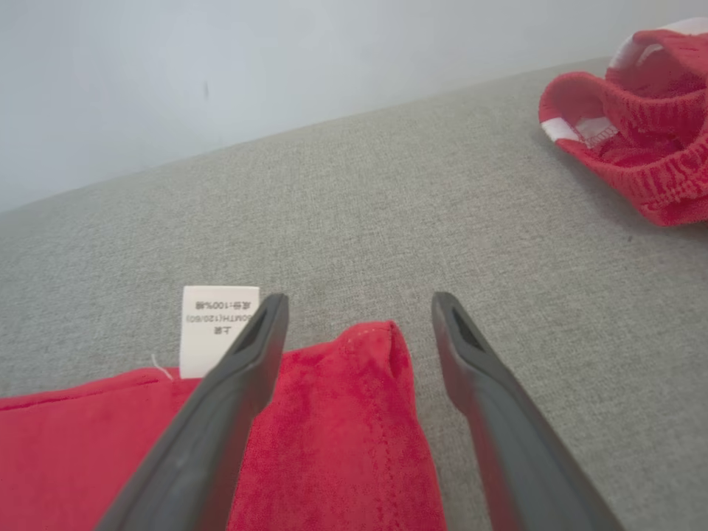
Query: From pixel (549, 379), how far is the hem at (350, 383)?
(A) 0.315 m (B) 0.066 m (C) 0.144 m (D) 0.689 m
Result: B
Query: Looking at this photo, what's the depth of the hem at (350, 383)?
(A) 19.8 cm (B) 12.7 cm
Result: B
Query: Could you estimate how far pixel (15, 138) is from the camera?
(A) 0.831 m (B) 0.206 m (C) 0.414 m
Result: C
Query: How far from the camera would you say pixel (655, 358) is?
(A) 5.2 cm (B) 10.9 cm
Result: B
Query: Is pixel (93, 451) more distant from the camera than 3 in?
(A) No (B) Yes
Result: B
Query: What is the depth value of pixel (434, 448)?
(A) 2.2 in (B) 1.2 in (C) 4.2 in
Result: C
